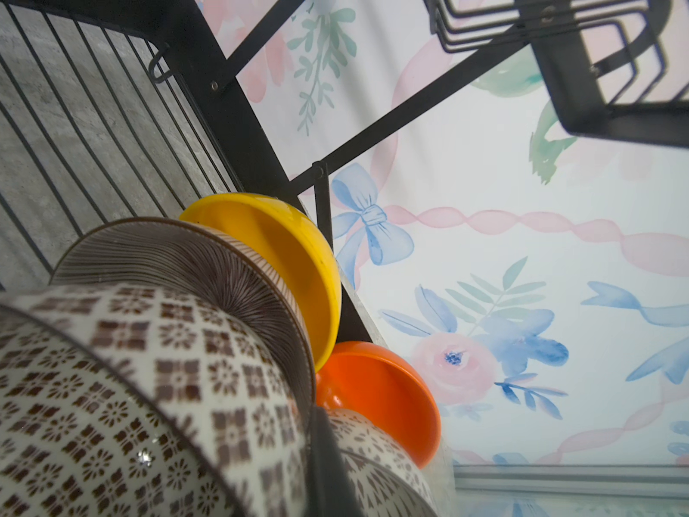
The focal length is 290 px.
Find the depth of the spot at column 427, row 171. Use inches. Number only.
14.4
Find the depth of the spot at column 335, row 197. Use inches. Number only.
15.6
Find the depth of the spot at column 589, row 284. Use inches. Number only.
15.7
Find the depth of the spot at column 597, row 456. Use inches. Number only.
20.4
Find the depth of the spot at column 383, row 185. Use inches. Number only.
15.0
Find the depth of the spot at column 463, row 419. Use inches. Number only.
21.3
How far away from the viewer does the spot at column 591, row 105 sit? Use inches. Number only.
6.6
